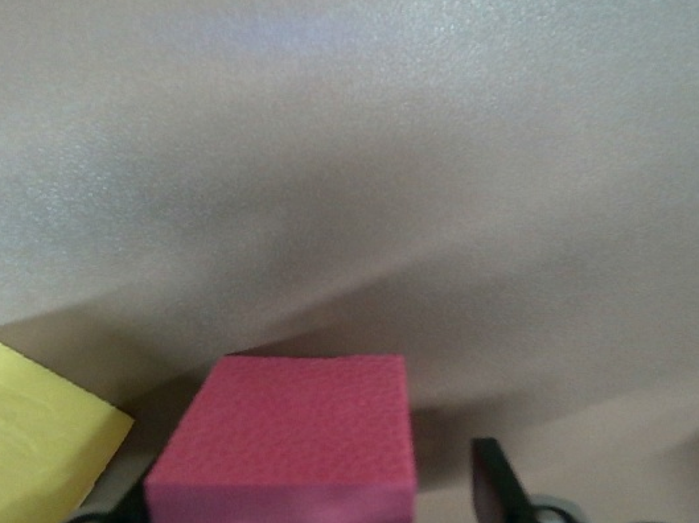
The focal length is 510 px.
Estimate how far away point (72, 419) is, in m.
0.162
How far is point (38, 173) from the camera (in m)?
0.149
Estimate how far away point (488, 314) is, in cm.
16.2
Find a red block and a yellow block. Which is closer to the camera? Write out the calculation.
Red block: pixel (280, 478), depth ≈ 11.3 cm
Yellow block: pixel (28, 439), depth ≈ 15.0 cm
Depths: 11.3 < 15.0
Answer: red block
